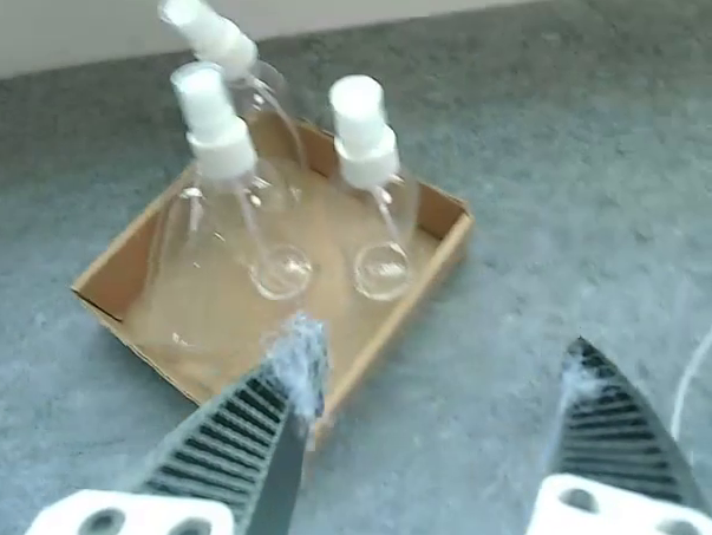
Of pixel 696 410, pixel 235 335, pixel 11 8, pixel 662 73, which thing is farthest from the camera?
pixel 11 8

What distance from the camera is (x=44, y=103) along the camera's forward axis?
0.419 meters

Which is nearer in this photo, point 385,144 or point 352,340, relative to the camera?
point 385,144

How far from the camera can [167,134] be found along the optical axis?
0.383m

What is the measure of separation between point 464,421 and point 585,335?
0.252ft

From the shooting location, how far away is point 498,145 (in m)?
0.337

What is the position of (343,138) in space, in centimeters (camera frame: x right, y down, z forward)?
(-0.5, -4.9, 20.1)

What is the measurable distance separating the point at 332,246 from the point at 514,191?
0.114m

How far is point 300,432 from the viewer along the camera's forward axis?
0.350 ft

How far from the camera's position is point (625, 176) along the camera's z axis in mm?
314

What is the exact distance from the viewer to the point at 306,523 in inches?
10.18

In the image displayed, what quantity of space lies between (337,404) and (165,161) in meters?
0.217

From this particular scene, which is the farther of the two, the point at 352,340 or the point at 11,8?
the point at 11,8

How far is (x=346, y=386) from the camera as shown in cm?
26.0

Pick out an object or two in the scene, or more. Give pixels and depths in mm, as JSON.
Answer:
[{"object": "cardboard box", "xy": [430, 275], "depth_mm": 274}]

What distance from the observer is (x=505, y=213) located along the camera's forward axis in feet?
1.035

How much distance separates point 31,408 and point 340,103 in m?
0.255

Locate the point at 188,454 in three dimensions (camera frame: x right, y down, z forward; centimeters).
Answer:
(-2.8, 3.1, 8.8)
